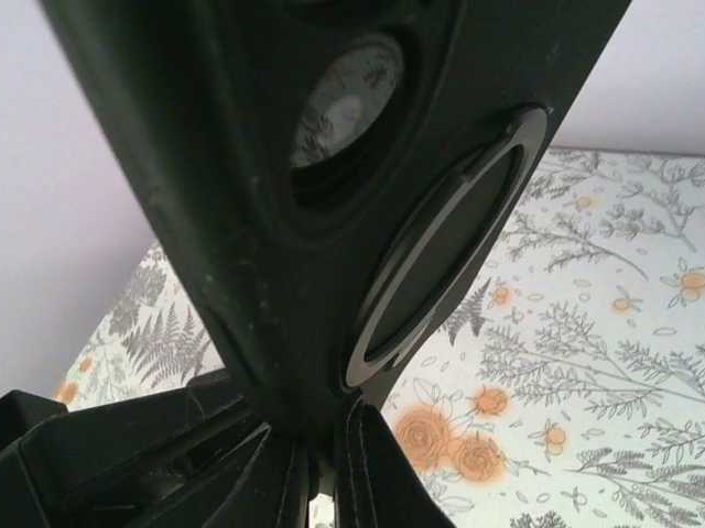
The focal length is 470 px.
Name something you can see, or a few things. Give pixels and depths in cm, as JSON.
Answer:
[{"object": "case", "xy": [290, 165], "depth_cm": 5.4}]

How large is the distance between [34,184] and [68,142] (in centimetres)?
6.9

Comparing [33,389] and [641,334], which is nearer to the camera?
[641,334]

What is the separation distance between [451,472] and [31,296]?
564 millimetres

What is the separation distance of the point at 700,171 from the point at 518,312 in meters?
0.158

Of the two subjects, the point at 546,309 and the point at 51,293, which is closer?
the point at 546,309

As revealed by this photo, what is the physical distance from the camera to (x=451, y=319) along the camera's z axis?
0.376 metres

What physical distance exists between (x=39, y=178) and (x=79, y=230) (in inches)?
3.29

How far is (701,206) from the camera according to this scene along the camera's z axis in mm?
333

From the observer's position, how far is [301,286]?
6.5 centimetres

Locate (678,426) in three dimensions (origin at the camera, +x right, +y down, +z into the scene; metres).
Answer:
(0.183, 0.092, 0.278)

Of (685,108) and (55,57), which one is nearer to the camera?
(685,108)

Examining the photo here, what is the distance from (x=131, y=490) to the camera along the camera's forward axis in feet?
0.366

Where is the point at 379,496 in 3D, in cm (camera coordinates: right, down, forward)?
(0.3, 3.0, 6.0)

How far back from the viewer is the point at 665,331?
0.305 metres

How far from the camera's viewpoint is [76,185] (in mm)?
602

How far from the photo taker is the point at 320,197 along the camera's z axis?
2.40 inches

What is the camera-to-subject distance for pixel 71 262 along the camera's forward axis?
61.6 cm
